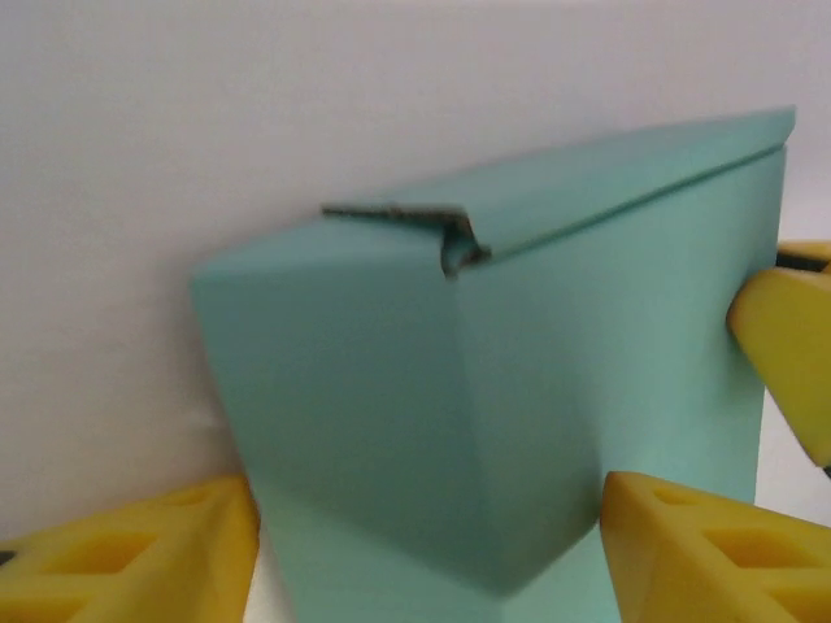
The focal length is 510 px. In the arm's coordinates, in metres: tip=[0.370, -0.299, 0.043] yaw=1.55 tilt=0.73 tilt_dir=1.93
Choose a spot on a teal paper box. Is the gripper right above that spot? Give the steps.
Teal paper box: pixel (439, 356)
Going straight down, the gripper lands at: (422, 500)
Error right in the picture: about -0.012 m (measured in the arm's xy plane; from this camera angle, the point appears right of the landing spot)
Error up in the picture: about 0.034 m
Picture right, in the arm's axes = (cos(yaw), sin(yaw)) = (cos(1.55), sin(1.55)) = (0.021, 1.000)
Picture up, in the arm's axes = (-sin(yaw), cos(yaw)) = (-1.000, 0.021)
Move = error right * picture right + error up * picture up = -0.012 * (0.021, 1.000) + 0.034 * (-1.000, 0.021) = (-0.034, -0.011) m
Goal = tip + move = (0.370, -0.299) + (-0.034, -0.011) = (0.336, -0.310) m
Distance to move = sqrt((-0.034)^2 + (-0.011)^2) = 0.036 m
Lined up (within 0.02 m)? 0.036 >= 0.02, so no
